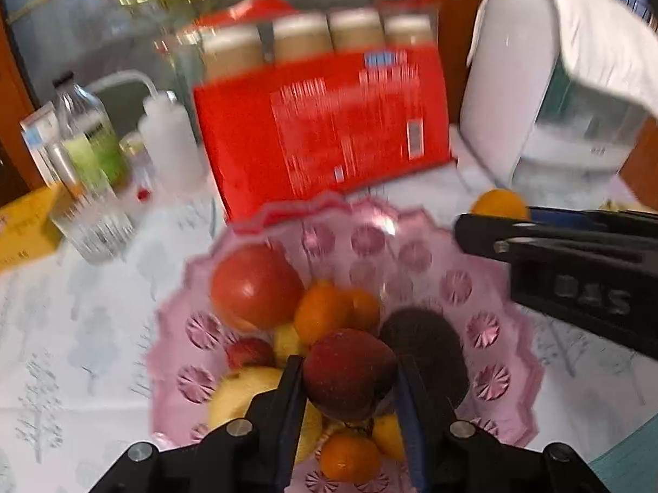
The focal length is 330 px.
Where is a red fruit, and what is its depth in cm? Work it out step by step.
Position in the image: (348, 370)
Opposite edges: (321, 410), (373, 336)
Apparent size = √((373 − 321)² + (410 − 336)²) = 90 px
Real size ≈ 3.1 cm
Distance from the camera = focal length × real size ÷ apparent size = 330 × 3.1 ÷ 90 = 11.4 cm
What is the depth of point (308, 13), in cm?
24.8
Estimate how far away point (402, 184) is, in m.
0.394
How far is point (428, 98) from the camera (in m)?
0.327
